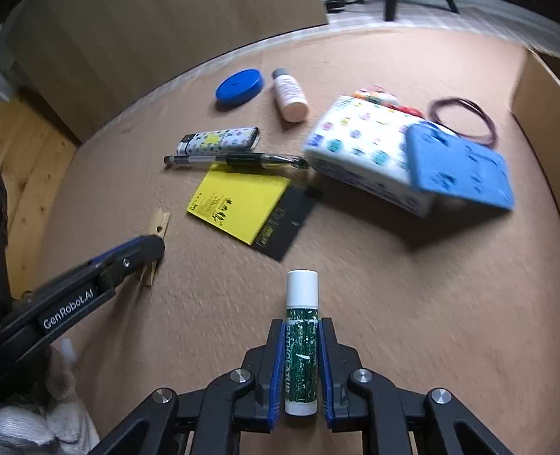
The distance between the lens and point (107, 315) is 189 mm.
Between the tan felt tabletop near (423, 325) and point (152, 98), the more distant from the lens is point (152, 98).
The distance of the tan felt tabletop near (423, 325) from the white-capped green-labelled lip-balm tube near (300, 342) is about 61 mm.
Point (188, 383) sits 135 mm from the camera.
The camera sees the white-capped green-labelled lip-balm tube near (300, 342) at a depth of 105 mm.
